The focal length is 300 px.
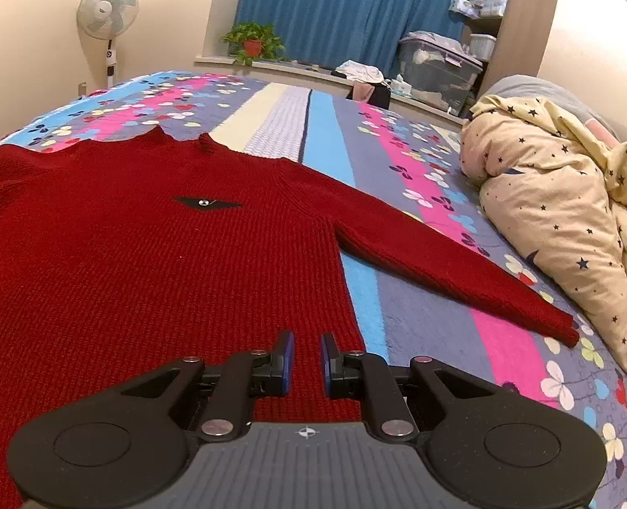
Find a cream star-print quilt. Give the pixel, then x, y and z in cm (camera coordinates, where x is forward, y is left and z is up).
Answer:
[556, 214], at (43.7, -45.6, 8.1)

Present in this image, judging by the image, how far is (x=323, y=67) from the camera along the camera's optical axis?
84.99 inches

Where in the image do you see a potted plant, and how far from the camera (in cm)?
[252, 40], 168.3 cm

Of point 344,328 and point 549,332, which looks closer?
point 344,328

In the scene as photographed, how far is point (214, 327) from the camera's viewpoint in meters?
0.219

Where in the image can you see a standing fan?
(106,30)

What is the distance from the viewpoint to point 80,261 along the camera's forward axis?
0.229 meters

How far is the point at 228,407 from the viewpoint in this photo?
0.063 meters

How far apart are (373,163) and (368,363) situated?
637mm

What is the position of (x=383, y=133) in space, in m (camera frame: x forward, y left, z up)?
(0.965, -0.237, 0.411)

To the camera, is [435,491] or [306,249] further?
[306,249]

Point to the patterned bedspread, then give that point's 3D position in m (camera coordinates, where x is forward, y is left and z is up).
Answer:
(413, 312), at (0.303, -0.104, -0.060)

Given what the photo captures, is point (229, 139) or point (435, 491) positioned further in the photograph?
point (229, 139)

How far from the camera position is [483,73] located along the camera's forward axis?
165.0 centimetres

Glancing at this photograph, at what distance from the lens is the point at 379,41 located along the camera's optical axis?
197.8 centimetres

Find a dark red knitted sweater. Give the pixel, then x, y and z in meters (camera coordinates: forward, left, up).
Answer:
(155, 254), at (0.262, 0.148, 0.001)

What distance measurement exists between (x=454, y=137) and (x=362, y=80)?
2.561 ft

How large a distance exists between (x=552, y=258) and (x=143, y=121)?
2.978 feet

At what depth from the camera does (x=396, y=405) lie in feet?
0.211

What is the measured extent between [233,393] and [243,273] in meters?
0.207

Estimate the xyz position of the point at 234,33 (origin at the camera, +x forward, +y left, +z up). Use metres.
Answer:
(1.649, 0.527, 1.525)

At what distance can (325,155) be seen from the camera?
2.023 feet
